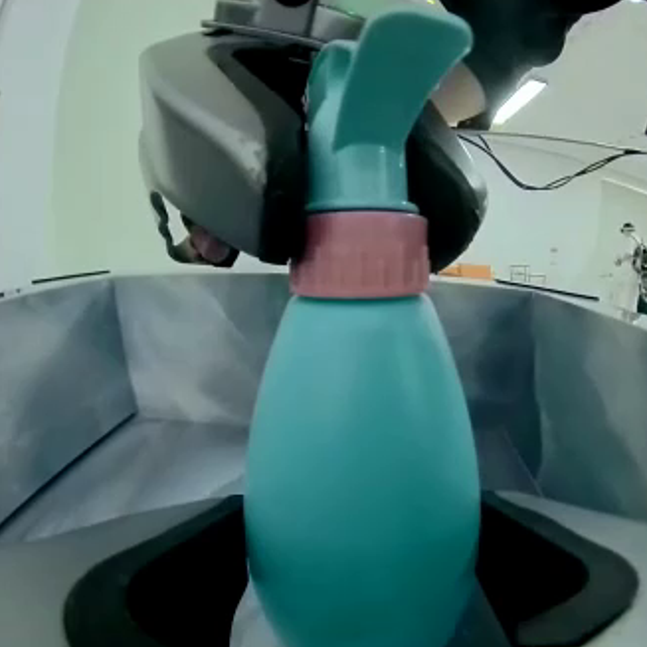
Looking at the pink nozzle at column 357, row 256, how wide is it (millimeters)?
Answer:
Probably around 13 millimeters.
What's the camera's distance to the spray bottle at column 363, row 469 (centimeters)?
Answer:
The camera is 4.5 centimeters from the spray bottle at column 363, row 469.
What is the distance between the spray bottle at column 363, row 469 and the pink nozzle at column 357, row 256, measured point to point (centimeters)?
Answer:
About 3.3 centimeters apart.
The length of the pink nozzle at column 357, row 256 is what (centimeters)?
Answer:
Maybe 2.0 centimeters.
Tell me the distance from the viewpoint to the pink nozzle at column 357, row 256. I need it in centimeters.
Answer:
The camera is 4.5 centimeters from the pink nozzle at column 357, row 256.
